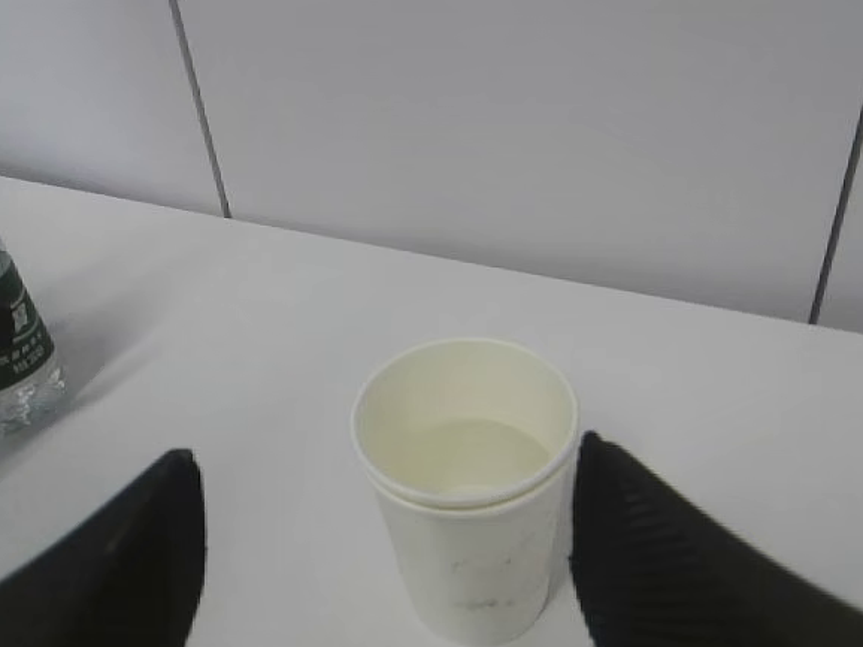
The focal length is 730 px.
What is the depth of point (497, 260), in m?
0.483
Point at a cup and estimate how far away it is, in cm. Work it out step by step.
Pixel: (466, 422)
Endpoints: (465, 339), (465, 643)
Apparent span = 643 − 339 = 304 px
True span ≈ 10.7 cm
Distance from the camera = focal length × true span / apparent span = 730 × 10.7 / 304 = 25.7 cm
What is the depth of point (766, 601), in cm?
7.4
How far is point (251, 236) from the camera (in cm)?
54.1
